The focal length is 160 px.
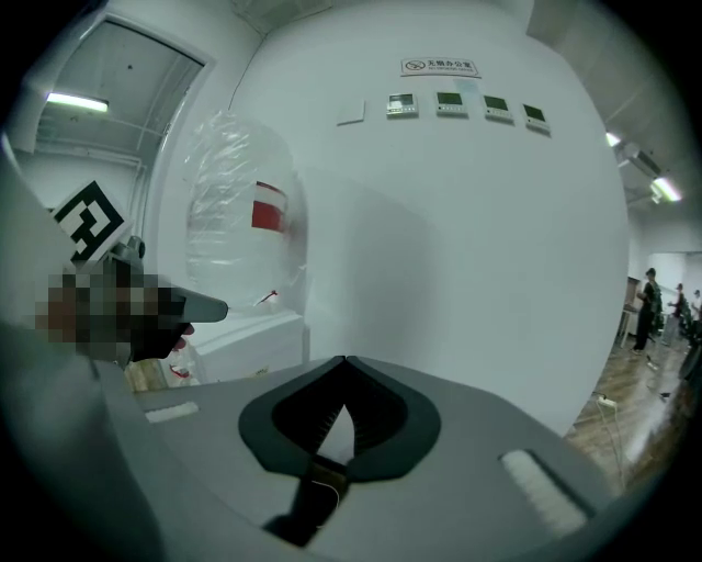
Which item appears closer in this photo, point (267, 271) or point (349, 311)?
point (267, 271)

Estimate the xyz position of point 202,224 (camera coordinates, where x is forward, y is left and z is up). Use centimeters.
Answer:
(25.7, 29.8, 10.9)

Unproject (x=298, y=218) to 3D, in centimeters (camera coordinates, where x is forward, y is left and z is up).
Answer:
(45.8, 15.4, 17.6)

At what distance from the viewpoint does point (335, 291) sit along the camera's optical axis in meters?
0.435

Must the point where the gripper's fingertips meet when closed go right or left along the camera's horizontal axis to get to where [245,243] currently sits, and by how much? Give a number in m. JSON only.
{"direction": "left", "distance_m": 0.208}

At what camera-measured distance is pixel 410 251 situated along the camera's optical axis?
358mm

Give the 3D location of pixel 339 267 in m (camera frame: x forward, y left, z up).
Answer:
(0.426, 0.031, 0.030)

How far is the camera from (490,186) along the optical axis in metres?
0.276

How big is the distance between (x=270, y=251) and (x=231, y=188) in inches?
6.13

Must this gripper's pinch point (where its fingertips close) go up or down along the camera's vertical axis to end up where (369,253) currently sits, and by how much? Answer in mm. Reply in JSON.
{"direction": "up", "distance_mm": 116}

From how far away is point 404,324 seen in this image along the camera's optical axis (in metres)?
0.375

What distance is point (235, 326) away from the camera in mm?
299

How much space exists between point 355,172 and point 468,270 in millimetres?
361

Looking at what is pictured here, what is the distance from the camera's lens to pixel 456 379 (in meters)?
0.333

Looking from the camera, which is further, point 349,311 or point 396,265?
point 349,311

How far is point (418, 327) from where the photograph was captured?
363 millimetres

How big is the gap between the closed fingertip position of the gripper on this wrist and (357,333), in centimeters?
32.7

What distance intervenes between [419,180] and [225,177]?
0.415 m

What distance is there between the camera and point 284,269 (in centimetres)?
41.0

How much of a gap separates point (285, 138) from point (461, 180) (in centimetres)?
57.7

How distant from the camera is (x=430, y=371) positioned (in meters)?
0.357

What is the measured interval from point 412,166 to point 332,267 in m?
0.321

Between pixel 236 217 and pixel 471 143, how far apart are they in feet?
1.805

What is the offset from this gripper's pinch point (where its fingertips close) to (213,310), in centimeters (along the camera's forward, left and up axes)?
(3.0, 13.1, 2.2)

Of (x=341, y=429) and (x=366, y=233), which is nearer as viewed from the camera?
(x=366, y=233)
